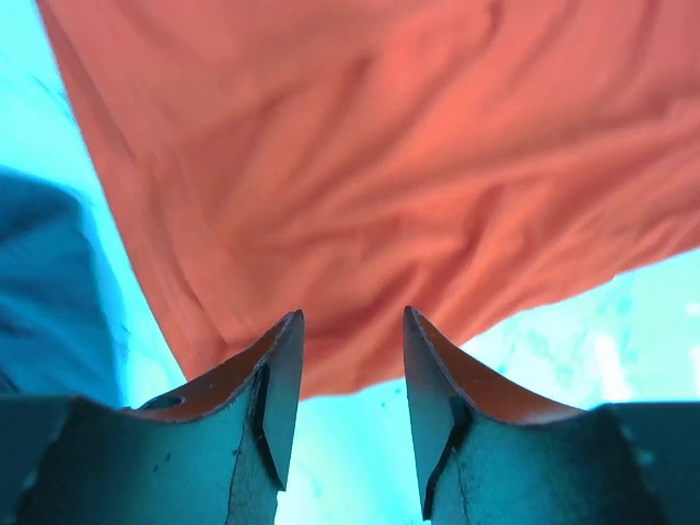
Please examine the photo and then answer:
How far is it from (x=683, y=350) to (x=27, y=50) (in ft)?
1.396

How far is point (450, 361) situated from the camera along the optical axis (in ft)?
0.321

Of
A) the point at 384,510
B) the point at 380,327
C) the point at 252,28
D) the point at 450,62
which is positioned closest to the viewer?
the point at 252,28

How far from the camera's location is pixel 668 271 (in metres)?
0.286

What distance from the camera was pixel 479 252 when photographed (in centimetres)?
25.2

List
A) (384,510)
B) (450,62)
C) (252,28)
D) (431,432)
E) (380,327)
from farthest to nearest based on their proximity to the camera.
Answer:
1. (384,510)
2. (380,327)
3. (450,62)
4. (252,28)
5. (431,432)

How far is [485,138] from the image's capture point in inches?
9.34

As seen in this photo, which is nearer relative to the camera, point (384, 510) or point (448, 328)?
point (448, 328)

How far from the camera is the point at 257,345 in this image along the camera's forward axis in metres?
0.109

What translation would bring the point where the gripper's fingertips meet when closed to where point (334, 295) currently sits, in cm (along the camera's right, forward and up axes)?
(-1.1, 9.1, 0.1)

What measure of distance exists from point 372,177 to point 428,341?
0.136m

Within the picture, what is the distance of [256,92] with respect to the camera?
0.208 metres

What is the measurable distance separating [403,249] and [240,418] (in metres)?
0.182

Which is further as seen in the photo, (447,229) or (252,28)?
(447,229)

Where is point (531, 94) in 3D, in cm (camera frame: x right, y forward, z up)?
(9.7, 23.6, 9.4)

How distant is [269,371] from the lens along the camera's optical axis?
0.092 m

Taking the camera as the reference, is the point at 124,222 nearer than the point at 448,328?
Yes

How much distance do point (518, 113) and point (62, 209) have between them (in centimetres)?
23.6

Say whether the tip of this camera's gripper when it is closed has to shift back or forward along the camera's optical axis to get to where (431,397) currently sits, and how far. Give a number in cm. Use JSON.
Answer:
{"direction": "back", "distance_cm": 5.5}

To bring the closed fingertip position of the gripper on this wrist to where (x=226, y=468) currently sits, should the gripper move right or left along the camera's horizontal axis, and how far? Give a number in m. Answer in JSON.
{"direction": "left", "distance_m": 0.017}

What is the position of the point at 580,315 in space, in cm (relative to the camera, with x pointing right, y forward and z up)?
(14.7, 27.9, -3.3)

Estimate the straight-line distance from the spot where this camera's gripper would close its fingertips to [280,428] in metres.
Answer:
0.053

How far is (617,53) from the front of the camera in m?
0.241

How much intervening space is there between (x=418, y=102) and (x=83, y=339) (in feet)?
0.651

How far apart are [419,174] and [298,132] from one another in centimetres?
6.9

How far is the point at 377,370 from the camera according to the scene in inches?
10.10

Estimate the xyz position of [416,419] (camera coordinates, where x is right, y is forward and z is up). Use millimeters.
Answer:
(17, 118, -43)
